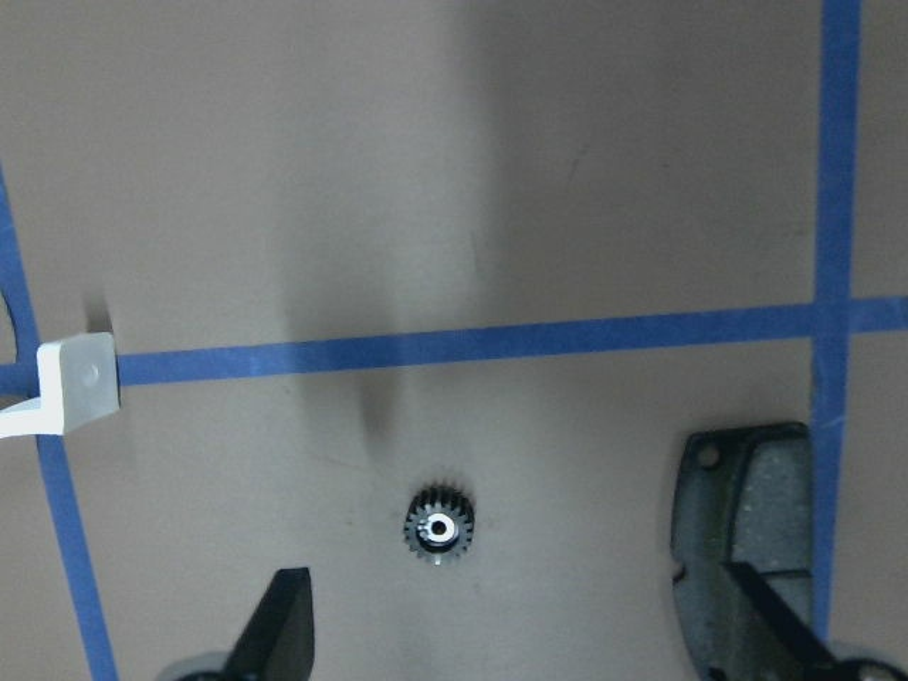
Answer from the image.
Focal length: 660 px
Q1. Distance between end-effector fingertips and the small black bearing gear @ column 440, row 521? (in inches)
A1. 1.9

